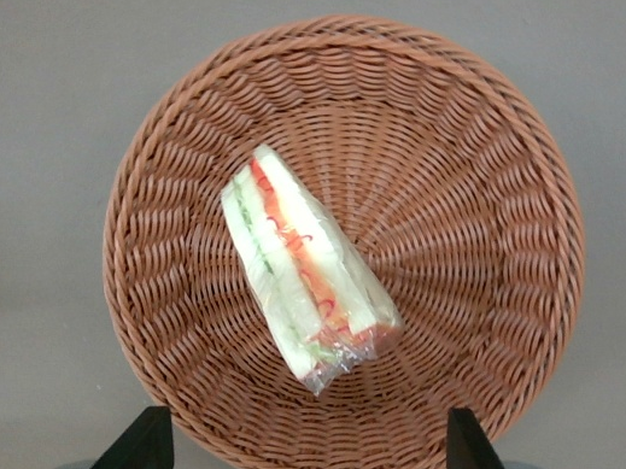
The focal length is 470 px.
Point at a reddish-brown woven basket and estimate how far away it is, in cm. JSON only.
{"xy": [491, 211], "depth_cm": 31.9}
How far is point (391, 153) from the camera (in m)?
0.31
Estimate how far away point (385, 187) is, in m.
0.31
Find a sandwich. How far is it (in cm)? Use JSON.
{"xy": [303, 265], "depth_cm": 23.6}
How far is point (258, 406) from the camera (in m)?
0.33
